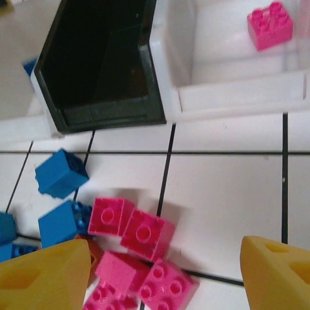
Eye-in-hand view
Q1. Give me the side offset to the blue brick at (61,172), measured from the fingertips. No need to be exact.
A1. Left: 96 millimetres.

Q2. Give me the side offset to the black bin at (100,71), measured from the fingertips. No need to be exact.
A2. Left: 75 millimetres.

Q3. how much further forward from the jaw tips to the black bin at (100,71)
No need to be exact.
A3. Approximately 266 millimetres.

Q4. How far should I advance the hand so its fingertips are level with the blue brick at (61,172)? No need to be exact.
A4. Approximately 147 millimetres.

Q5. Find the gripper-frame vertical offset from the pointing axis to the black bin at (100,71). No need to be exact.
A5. Up: 27 millimetres.

